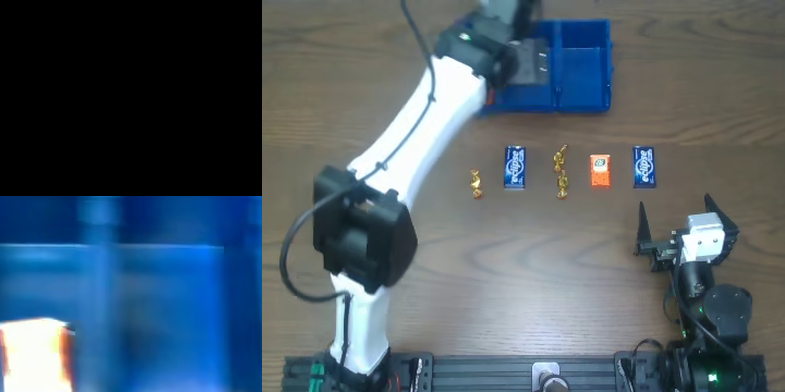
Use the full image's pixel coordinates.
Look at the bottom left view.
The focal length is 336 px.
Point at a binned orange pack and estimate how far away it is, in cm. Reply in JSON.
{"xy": [33, 372], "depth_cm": 21.3}
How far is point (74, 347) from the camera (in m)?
0.24
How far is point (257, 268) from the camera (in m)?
0.20
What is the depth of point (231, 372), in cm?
24.4
